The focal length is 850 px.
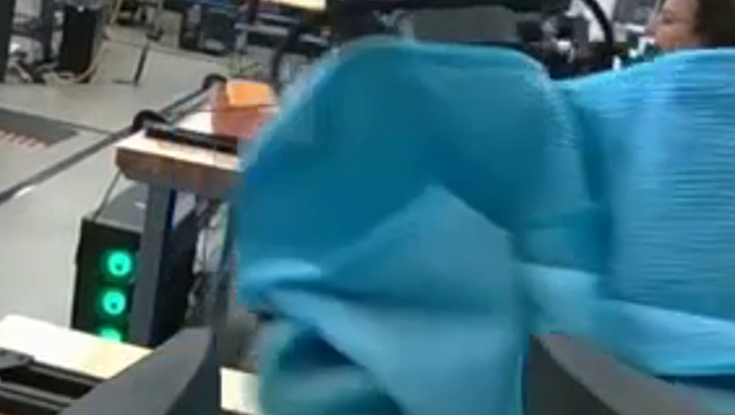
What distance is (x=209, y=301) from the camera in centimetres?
270.7

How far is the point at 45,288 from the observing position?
9.744 ft

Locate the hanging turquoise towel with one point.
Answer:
(512, 296)

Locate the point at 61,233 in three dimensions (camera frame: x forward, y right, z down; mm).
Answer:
(3459, -1289, 109)

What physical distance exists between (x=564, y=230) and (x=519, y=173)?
0.017 m

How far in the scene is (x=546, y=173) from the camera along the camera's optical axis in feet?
0.686

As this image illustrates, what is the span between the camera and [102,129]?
4961mm

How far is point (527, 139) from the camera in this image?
20.9cm

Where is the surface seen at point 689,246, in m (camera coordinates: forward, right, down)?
(0.199, 0.074, 0.009)

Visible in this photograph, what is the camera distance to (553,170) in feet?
0.688

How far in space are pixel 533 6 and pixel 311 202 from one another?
0.713 ft

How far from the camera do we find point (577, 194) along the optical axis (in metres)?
0.210

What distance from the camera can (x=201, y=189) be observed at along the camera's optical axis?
1.788m

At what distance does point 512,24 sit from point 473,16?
0.019 m

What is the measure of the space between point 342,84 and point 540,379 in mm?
114
